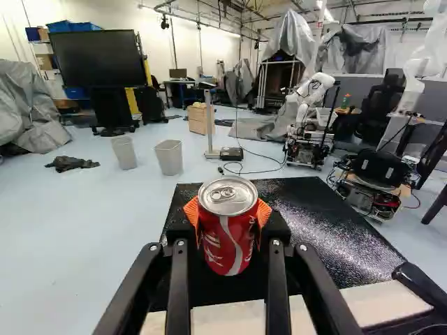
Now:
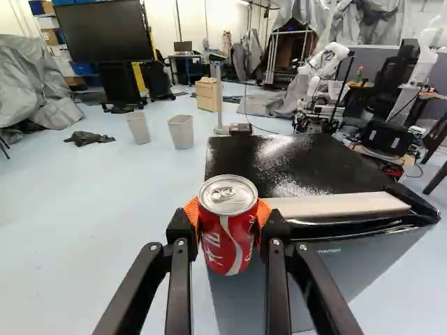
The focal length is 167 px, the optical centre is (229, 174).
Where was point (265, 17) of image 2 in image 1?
[256, 48]
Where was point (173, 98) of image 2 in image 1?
[166, 121]
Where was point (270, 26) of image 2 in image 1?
[260, 56]
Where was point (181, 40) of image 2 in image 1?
[177, 67]
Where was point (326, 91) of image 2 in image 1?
[315, 117]
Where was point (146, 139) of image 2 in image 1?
[132, 165]
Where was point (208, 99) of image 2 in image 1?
[200, 123]
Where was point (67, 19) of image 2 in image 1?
[63, 46]
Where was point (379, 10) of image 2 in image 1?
[361, 42]
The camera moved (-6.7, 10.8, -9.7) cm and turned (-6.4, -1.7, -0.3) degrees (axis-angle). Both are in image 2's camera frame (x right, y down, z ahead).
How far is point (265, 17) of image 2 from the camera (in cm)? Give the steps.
Same point in image 1: (256, 48)
Lens distortion: small
Without the rotation = (256, 48) rotated by (6.4, 1.7, 0.3) degrees = (265, 15)
Shift in y = 15 - 17 = -2 px, too small to triangulate
Estimated depth ~ 688.4 cm
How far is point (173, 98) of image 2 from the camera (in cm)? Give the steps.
Same point in image 1: (166, 121)
Lens distortion: small
Without the rotation = (166, 121) rotated by (6.4, 1.7, 0.3) degrees = (169, 100)
Shift in x = 169 - 173 = -4 px, too small to triangulate
Estimated depth ~ 461.8 cm
